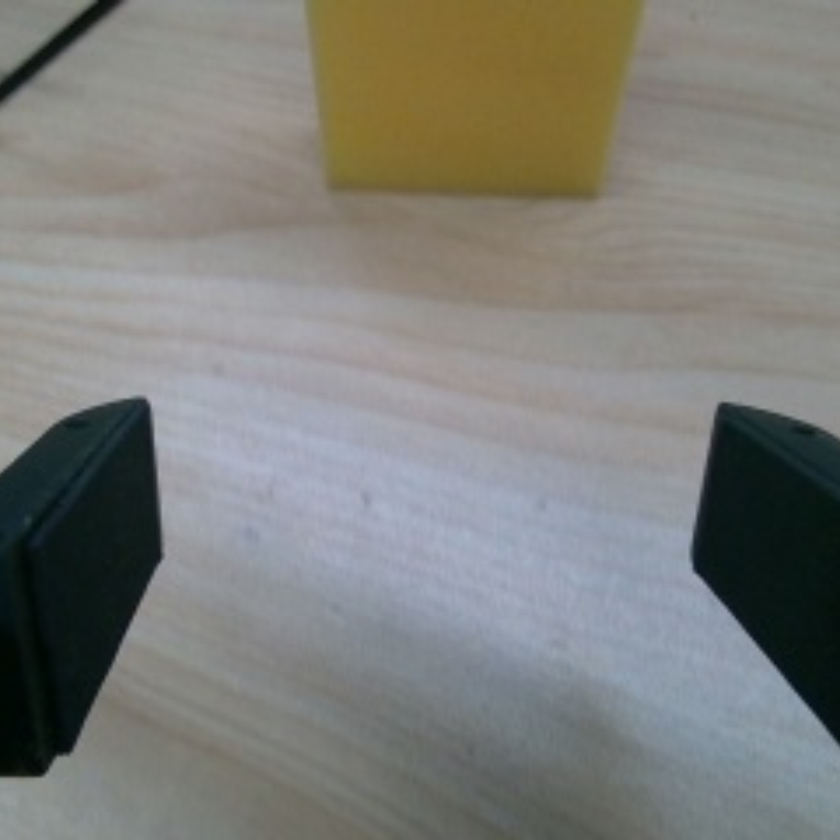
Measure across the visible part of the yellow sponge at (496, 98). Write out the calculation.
Real size: about 6.6 cm
Edges: (320, 98), (617, 98)
Size in pixels = 617 - 320 = 297 px
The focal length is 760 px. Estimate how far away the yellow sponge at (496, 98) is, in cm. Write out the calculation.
Depth = focal length * real size / size in pixels = 760 * 6.6 / 297 = 16.9 cm
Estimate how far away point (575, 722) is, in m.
0.123
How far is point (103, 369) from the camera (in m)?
0.169
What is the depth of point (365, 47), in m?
0.162
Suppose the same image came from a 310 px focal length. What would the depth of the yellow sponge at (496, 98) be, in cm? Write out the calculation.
Depth = focal length * real size / size in pixels = 310 * 6.6 / 297 = 6.9 cm
